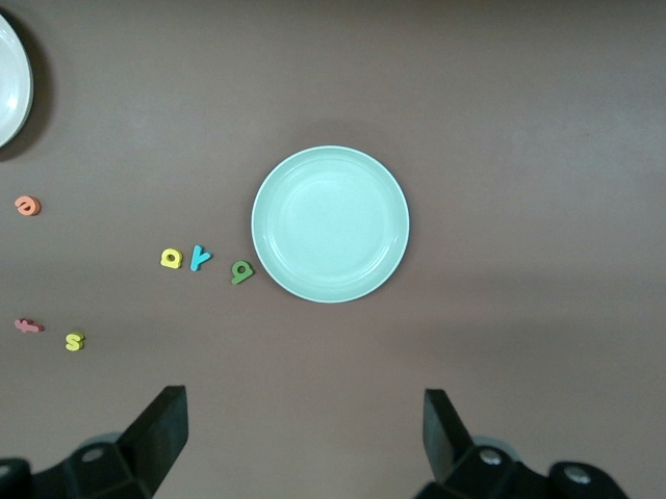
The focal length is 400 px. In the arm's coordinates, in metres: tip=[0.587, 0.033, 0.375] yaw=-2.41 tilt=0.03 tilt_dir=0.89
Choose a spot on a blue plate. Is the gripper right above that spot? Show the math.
Blue plate: pixel (329, 212)
Spot straight below the gripper: (332, 262)
Gap right in the picture ≈ -0.003 m
Gap up in the picture ≈ 0.066 m
Picture right, in the arm's axes = (cos(yaw), sin(yaw)) = (cos(-2.41), sin(-2.41)) = (-0.744, -0.668)
Picture up, in the arm's axes = (-sin(yaw), cos(yaw)) = (0.668, -0.744)
Move = gap right * picture right + gap up * picture up = -0.003 * (-0.744, -0.668) + 0.066 * (0.668, -0.744) = (0.046, -0.047) m
Goal = tip + move = (0.587, 0.033) + (0.046, -0.047) = (0.633, -0.014) m
Length of the move = sqrt(0.046^2 + (-0.047)^2) = 0.066 m
Lined up (within 0.02 m)? 0.066 >= 0.02, so no
